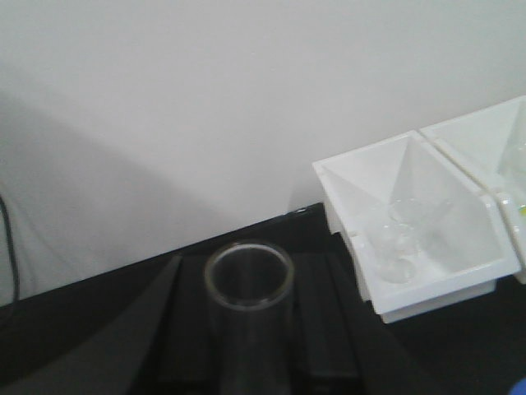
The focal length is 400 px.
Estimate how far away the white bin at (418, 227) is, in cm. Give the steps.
Physical span ≈ 23.9 cm
Endpoints: (390, 139), (443, 305)
Span in pixels = √((443 - 390)² + (305 - 139)²) = 174 px
Distance = focal length × physical span / span in pixels = 400 × 23.9 / 174 = 54.9 cm
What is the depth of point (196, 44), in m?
0.551
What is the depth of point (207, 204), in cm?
68.0
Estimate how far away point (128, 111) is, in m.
0.588
